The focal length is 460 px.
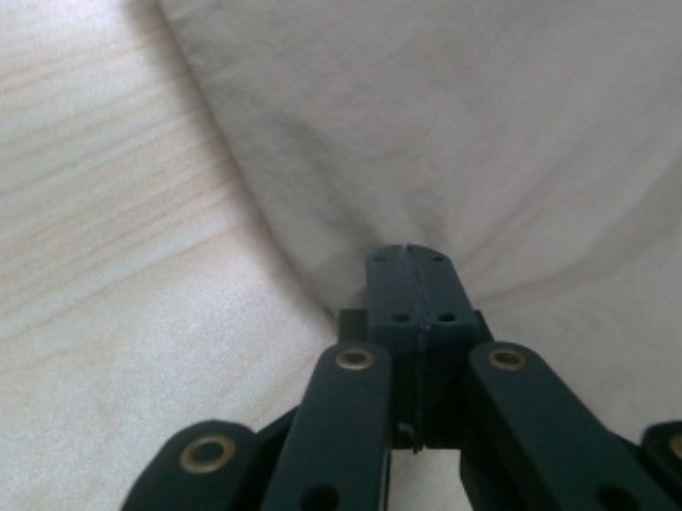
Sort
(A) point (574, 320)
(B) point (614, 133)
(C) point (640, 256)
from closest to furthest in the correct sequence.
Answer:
(A) point (574, 320), (C) point (640, 256), (B) point (614, 133)

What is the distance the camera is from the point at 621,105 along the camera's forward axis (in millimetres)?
175

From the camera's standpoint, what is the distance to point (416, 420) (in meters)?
0.079

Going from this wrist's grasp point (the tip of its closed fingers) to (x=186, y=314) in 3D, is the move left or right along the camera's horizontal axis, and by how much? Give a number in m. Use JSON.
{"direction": "left", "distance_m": 0.050}

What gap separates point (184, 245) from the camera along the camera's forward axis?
4.46 inches

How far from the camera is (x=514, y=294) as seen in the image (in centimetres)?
11.8

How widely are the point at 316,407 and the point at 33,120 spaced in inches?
4.23

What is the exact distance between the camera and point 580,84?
0.173m

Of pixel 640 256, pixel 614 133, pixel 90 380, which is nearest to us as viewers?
pixel 90 380

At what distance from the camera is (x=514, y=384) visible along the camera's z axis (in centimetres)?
6.3

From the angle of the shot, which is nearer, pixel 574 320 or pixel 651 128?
pixel 574 320

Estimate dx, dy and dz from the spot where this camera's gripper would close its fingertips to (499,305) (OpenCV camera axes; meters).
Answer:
(0.026, 0.005, 0.003)

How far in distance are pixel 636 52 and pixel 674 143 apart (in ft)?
0.154

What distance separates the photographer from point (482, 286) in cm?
11.6

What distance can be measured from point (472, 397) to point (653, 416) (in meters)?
0.071

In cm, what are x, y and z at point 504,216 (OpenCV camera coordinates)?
(4.6, -1.1, 13.0)

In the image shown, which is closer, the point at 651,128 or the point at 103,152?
the point at 103,152

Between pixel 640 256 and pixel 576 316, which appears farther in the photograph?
pixel 640 256

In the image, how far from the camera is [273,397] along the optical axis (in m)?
0.103

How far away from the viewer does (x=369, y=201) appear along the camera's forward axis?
112 millimetres

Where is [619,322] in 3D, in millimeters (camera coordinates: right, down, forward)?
(76, 18, 122)

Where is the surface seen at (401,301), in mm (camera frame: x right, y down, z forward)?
(11, 8, 83)

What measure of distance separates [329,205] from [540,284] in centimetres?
6.1

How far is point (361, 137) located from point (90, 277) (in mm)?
72

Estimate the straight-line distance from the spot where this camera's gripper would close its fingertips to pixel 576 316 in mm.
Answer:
49

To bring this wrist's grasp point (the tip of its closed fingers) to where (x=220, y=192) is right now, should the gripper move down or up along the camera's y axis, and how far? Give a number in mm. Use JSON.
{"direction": "up", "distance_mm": 23}

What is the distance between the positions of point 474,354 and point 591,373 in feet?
0.191
